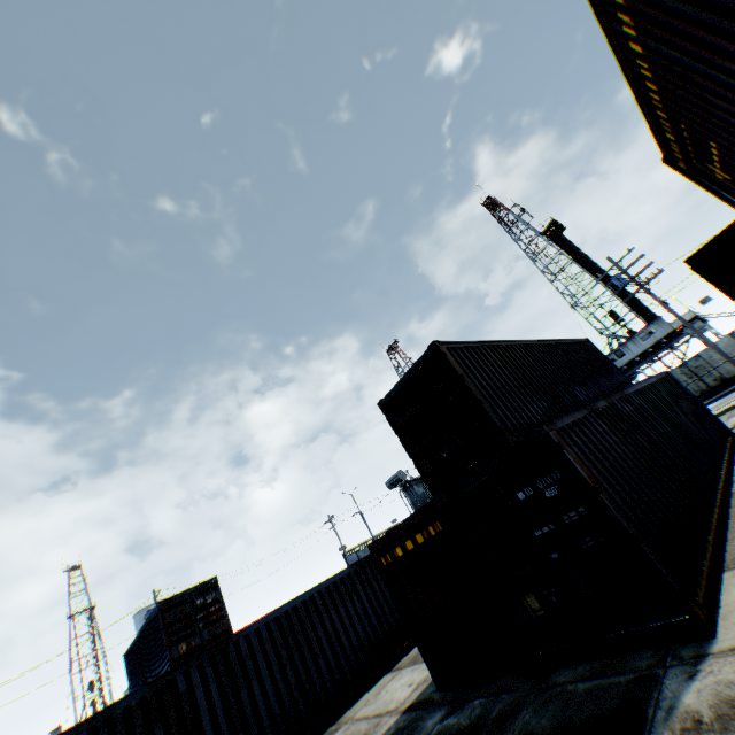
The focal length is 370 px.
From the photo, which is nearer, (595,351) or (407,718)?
(407,718)

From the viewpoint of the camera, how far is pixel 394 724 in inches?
283

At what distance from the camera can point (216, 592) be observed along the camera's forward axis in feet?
57.6

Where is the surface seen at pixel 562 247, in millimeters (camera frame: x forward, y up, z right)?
(46219, 15093, 24481)

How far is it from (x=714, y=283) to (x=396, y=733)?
1761 centimetres

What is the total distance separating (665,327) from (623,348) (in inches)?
154

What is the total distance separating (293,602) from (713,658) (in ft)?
31.9

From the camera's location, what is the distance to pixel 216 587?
1767 centimetres

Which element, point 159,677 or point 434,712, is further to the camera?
point 159,677

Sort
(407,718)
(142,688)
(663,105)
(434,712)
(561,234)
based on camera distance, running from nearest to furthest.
1. (663,105)
2. (434,712)
3. (407,718)
4. (142,688)
5. (561,234)

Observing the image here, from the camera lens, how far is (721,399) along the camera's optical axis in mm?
27141

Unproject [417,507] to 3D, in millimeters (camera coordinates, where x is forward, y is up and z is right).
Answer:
(27828, -10566, 3783)

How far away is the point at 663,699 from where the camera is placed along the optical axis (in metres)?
3.87

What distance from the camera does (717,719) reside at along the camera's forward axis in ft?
10.8

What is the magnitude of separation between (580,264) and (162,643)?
51.5 m

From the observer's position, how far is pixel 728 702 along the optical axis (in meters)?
3.39

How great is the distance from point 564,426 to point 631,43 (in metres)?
5.00

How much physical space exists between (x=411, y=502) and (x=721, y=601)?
24.5m

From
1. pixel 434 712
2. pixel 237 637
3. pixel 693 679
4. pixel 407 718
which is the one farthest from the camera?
pixel 237 637

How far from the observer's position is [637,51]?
4102 mm

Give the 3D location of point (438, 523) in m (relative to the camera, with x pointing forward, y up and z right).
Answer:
(7.15, -3.03, 1.37)

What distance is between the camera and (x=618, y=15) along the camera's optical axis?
12.2 feet

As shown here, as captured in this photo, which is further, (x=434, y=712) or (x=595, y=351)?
(x=595, y=351)
